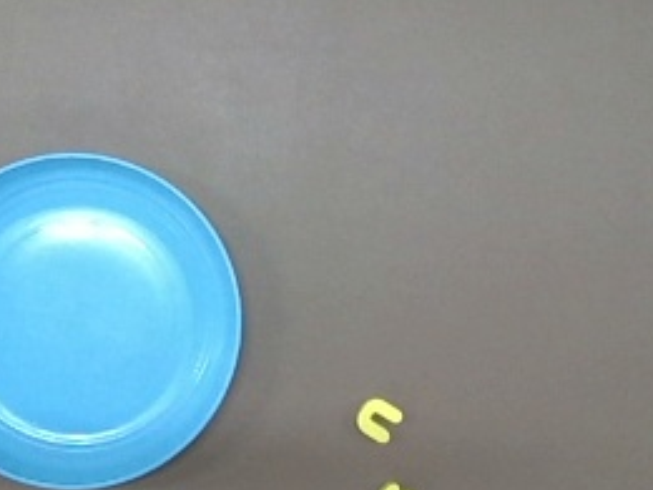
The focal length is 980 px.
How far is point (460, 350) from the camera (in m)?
0.601
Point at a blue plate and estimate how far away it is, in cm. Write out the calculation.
Location: (71, 317)
Edge pixels: (72, 154), (72, 488)
Apparent size = 488 − 154 = 334 px
True size ≈ 19.8 cm
Depth = focal length × true size ÷ apparent size = 980 × 19.8 ÷ 334 = 58.1 cm
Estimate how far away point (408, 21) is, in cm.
60.1
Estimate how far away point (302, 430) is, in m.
0.599
